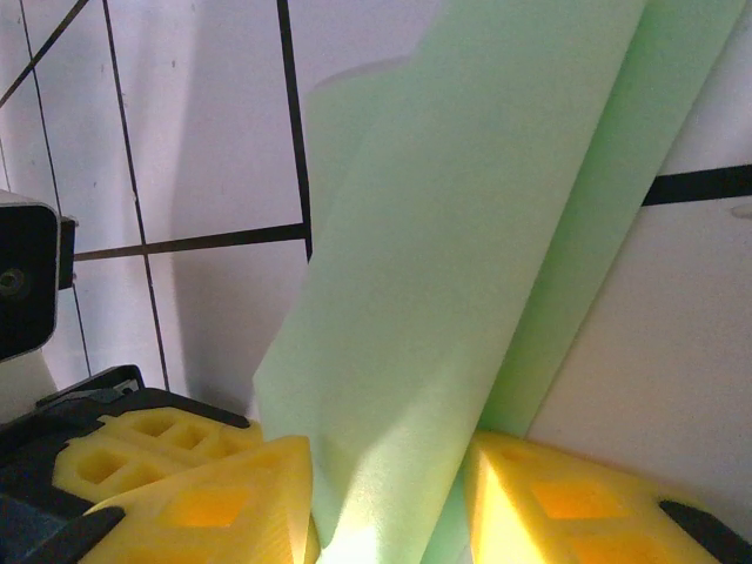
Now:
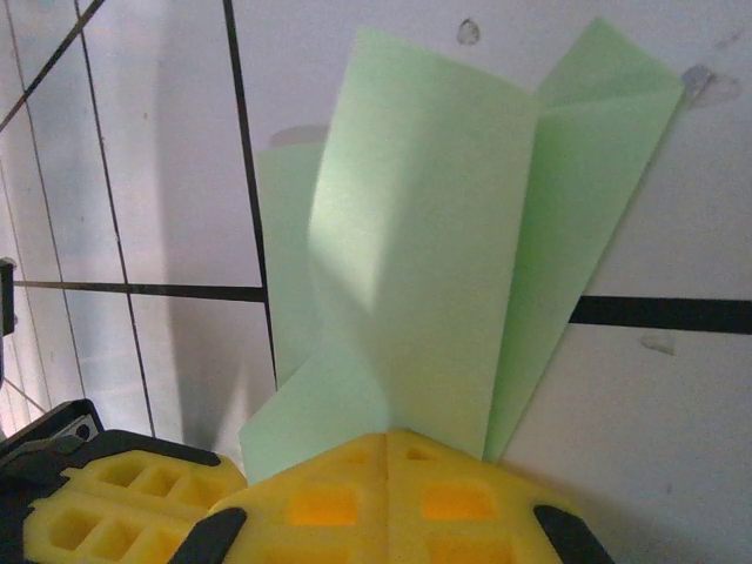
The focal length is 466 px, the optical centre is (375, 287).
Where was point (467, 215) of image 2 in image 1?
[540, 111]
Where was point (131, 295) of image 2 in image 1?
[148, 255]
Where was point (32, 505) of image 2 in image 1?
[67, 442]
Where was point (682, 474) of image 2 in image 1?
out of view
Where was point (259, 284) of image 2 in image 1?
[300, 221]
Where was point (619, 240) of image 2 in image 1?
[702, 116]
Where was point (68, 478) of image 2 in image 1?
[103, 424]
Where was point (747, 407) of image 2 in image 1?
out of view
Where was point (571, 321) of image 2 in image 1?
[648, 206]
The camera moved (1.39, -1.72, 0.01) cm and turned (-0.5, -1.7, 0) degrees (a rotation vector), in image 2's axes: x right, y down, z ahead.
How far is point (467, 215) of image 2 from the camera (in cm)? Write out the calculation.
In image 1: (540, 111)
Lens distortion: small
With the camera's turn undone = (540, 111) rotated by (0.5, 1.7, 0) degrees = (556, 104)
Parallax in y = 104 − 215 = -111 px
Pixels from centre = 104 − 287 = -183 px
Depth = (focal length × move down − pixels from centre × move ahead) ÷ parallax = (466 × (-1.72) − (-183) × 0.01) ÷ (-111) = (-801.52 − (-1.83)) ÷ (-111) = -799.69 ÷ (-111) = 7.2 cm
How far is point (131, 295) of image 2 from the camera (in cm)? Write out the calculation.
In image 1: (148, 255)
Lens distortion: small
With the camera's turn undone = (148, 255) rotated by (0.5, 1.7, 0) degrees = (165, 251)
Parallax in y = 251 − 295 = -44 px
Pixels from centre = 251 − 287 = -36 px
Depth = (focal length × move down − pixels from centre × move ahead) ÷ parallax = (466 × (-1.72) − (-36) × 0.01) ÷ (-44) = (-801.52 − (-0.36)) ÷ (-44) = -801.16 ÷ (-44) = 18.2 cm
